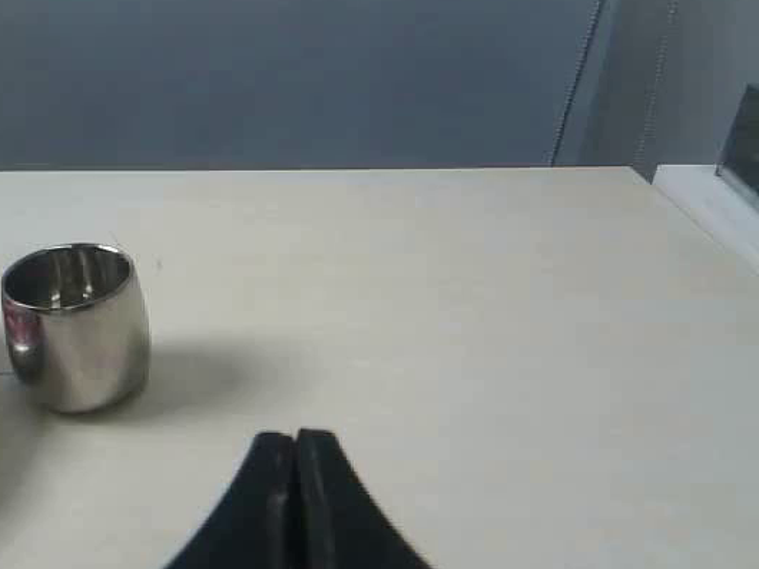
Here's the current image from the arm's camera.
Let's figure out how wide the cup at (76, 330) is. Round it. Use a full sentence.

To grasp the cup at (76, 330), the gripper must open about 7 centimeters.

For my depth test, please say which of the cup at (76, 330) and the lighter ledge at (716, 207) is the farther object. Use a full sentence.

Measured from the camera, the farther of the cup at (76, 330) and the lighter ledge at (716, 207) is the lighter ledge.

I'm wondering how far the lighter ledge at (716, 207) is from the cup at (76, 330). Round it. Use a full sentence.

The distance from the cup at (76, 330) to the lighter ledge at (716, 207) is 54 centimeters.

